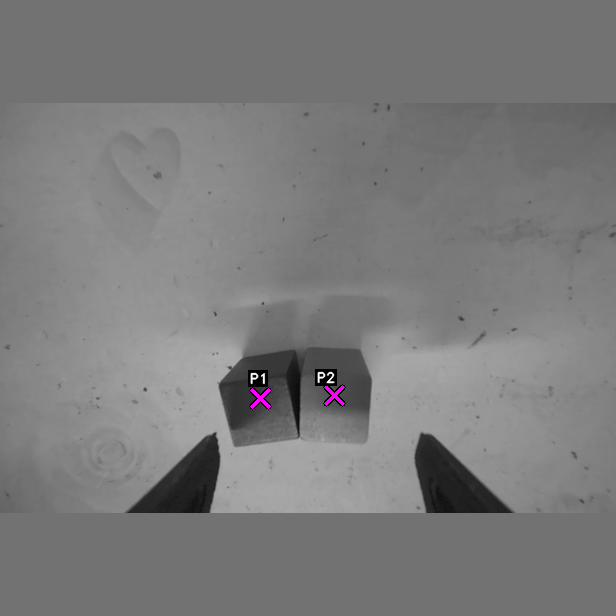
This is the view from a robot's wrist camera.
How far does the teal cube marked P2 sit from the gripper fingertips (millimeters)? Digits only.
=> 20
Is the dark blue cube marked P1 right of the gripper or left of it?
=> left
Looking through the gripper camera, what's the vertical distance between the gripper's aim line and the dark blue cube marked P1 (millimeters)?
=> 11 up
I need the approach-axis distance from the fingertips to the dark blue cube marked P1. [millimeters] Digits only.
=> 14
